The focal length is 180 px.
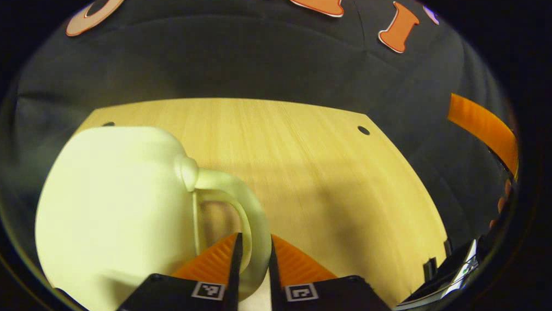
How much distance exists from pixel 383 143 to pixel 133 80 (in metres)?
0.89

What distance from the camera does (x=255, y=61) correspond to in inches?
16.44

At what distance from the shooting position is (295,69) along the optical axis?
1.525 ft

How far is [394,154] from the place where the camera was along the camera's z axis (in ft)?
1.92

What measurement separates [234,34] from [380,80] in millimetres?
546

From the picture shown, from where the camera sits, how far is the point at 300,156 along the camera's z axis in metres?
0.45

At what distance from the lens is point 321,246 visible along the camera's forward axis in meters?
0.29

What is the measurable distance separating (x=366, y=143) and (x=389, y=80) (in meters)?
0.33

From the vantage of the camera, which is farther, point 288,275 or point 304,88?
point 304,88

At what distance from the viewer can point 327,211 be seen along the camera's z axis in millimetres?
348

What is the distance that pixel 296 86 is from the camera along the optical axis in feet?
1.74

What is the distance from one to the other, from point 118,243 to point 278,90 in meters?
0.57

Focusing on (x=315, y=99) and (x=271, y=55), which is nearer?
(x=271, y=55)

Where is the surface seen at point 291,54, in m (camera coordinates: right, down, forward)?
(0.052, -0.321, 0.415)

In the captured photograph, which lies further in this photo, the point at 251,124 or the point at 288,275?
the point at 251,124

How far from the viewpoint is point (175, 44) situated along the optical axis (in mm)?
289

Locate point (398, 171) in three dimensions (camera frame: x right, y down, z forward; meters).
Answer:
(0.448, 0.054, 0.520)

